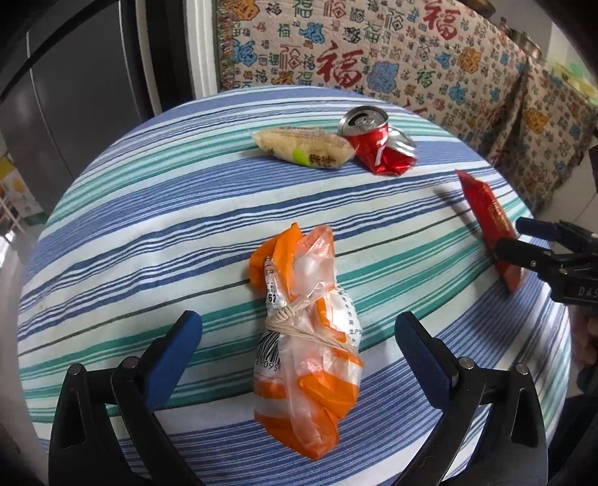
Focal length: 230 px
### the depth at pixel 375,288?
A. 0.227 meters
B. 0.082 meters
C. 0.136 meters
C

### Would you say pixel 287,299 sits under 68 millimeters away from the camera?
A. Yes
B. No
B

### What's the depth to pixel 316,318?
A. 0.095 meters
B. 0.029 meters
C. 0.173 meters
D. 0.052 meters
A

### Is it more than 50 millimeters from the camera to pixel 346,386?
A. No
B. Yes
B

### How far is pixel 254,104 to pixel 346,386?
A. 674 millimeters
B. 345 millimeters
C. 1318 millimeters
B

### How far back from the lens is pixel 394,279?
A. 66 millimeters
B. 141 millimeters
B

